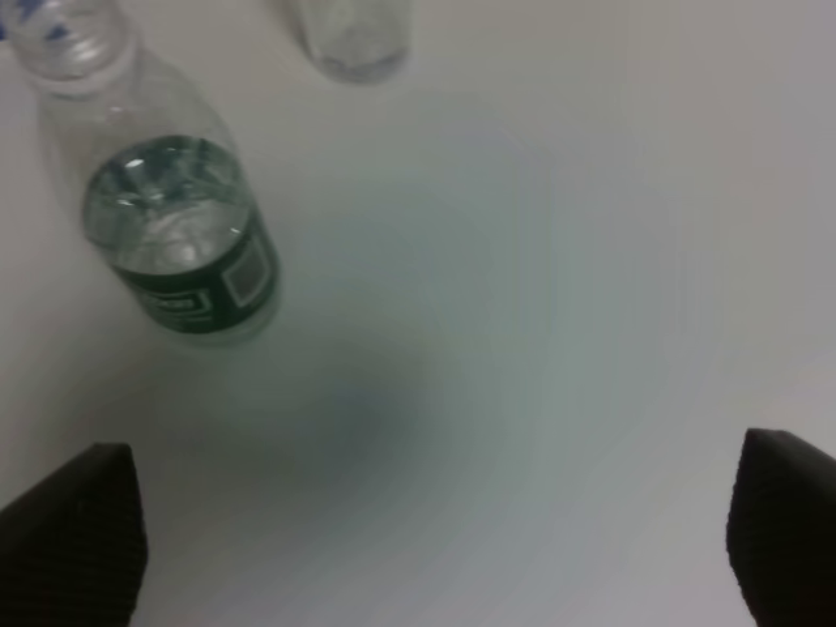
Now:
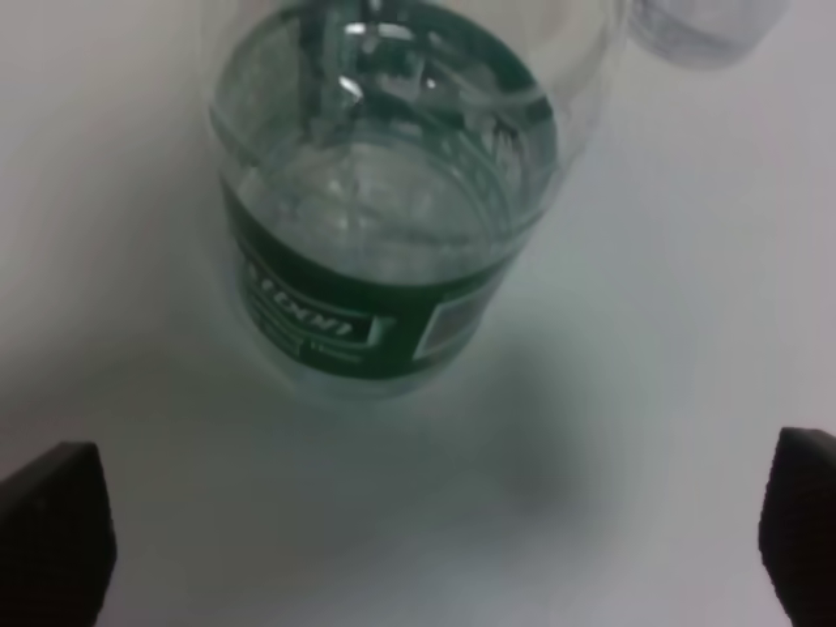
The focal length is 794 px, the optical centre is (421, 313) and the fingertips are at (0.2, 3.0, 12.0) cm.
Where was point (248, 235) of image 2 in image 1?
[132, 280]
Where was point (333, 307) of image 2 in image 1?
[175, 294]
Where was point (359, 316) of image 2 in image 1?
[190, 293]
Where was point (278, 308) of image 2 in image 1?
[158, 307]
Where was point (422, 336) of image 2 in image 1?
[230, 291]
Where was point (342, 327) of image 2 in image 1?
[188, 302]
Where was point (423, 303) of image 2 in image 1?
[216, 274]
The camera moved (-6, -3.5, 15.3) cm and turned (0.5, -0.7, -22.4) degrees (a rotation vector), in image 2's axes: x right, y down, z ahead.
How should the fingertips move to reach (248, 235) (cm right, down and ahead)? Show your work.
In image 1: (132, 280)
Lens distortion: small
With the camera's turn undone = (132, 280) rotated by (-0.5, 0.7, 22.4) degrees = (176, 182)
Disparity in x = 176 - 248 = -72 px
Pixels from centre = 176 - 421 = -245 px
Depth = (focal length × move right - pixels from centre × move ahead) / disparity = (794 × (-6) - (-245) × 15.3) / (-72) = (-4764 - (-3748.5)) / (-72) = -1015.5 / (-72) = 14.1 cm
Right of the camera = (x - centre x) × depth / focal length = (248 - 421) × 14.1 / 794 = -3.1 cm
Down from the camera = (y - centre y) × depth / focal length = (235 - 313) × 14.1 / 794 = -1.4 cm
Offset = (right, down, depth) - fingertips = (-3.1, -1.4, 14.1) - (0.2, 3.0, 12.0) = (-3.3, -4.4, 2.1) cm
Would the fingertips close on that exact spot? no
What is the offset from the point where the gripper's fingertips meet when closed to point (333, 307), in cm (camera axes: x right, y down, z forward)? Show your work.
In image 1: (175, 294)
Lens distortion: small
With the camera's turn undone = (175, 294) rotated by (-0.5, 0.7, 22.4) degrees = (210, 211)
Disparity in x = 210 - 333 = -123 px
Pixels from centre = 210 - 421 = -211 px
Depth = (focal length × move right - pixels from centre × move ahead) / disparity = (794 × (-6) - (-211) × 15.3) / (-123) = (-4764 - (-3228.3)) / (-123) = -1535.7 / (-123) = 12.5 cm
Right of the camera = (x - centre x) × depth / focal length = (333 - 421) × 12.5 / 794 = -1.4 cm
Down from the camera = (y - centre y) × depth / focal length = (307 - 313) × 12.5 / 794 = -0.1 cm
Offset = (right, down, depth) - fingertips = (-1.4, -0.1, 12.5) - (0.2, 3.0, 12.0) = (-1.6, -3.1, 0.5) cm
Would the fingertips close on that exact spot? no
